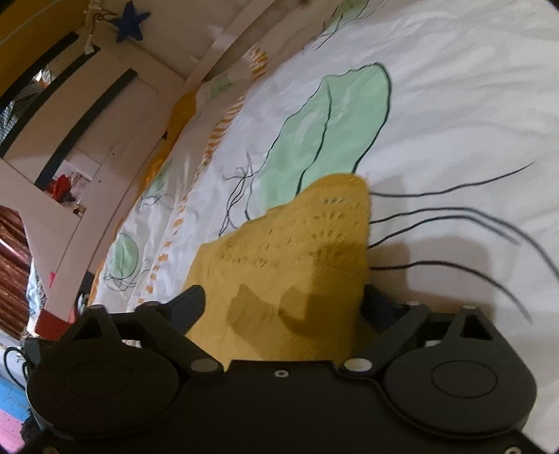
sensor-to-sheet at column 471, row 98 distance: 12.0 cm
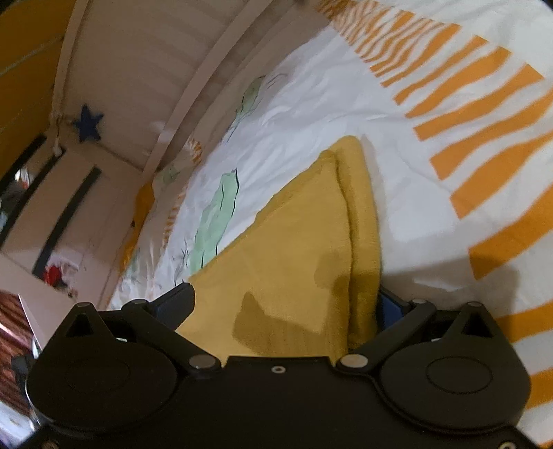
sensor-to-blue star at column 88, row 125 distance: 102.3 cm
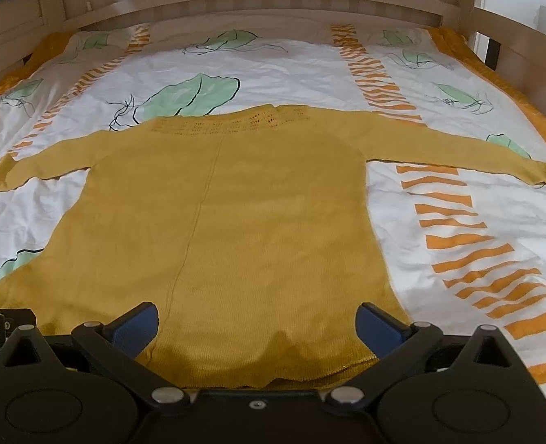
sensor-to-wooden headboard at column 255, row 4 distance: 100.8 cm
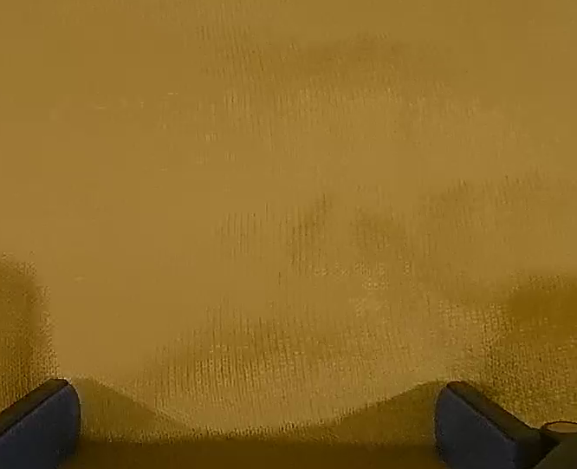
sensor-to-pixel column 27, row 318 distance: 13.5 cm
